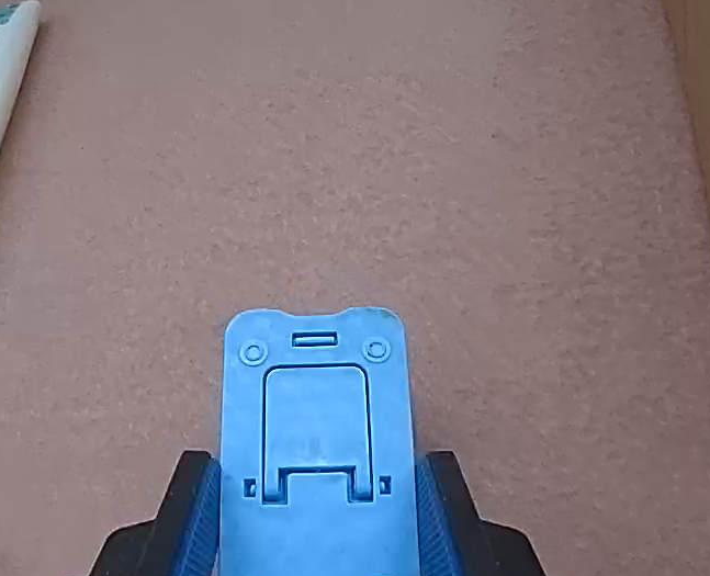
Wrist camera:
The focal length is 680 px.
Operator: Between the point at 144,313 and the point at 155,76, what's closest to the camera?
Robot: The point at 144,313 is the nearer one.
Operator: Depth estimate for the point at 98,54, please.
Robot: That's 24.4cm.
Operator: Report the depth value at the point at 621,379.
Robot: 14.3cm or so.
